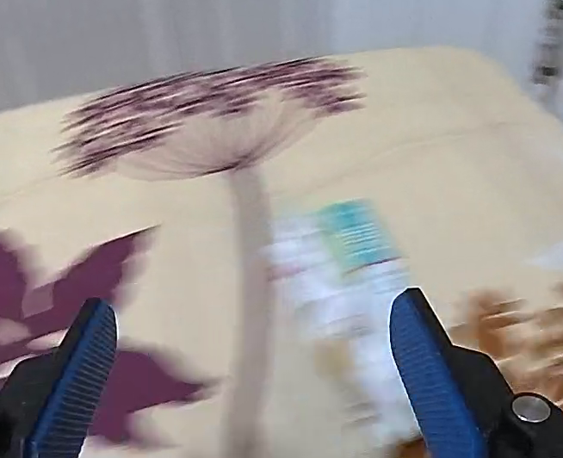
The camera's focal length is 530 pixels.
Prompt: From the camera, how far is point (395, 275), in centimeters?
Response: 19.1 cm

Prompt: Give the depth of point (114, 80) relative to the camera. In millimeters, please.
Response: 1036 mm

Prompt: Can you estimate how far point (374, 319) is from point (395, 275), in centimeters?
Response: 2.1 cm

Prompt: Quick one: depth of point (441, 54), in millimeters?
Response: 320 mm

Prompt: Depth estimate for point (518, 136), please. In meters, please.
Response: 0.257 m

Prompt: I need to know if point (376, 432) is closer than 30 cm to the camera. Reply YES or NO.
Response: YES

